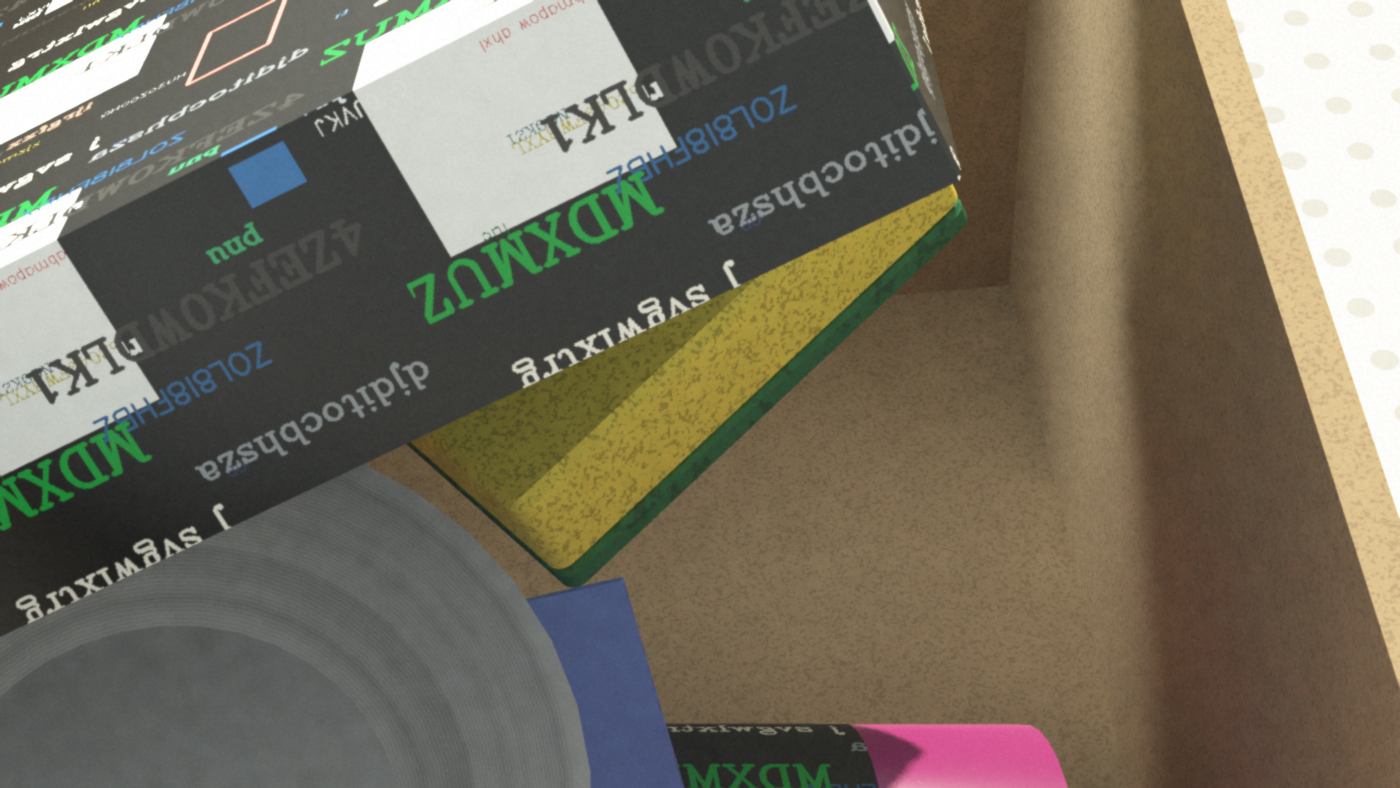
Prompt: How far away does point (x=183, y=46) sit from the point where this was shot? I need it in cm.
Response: 51.1

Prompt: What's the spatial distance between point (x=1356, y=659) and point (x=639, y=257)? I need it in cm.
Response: 14.9

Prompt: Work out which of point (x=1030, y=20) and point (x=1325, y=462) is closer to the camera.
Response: point (x=1325, y=462)

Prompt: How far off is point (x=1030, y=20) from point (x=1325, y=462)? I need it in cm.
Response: 28.1

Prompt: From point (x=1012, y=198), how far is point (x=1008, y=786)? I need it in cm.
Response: 24.0

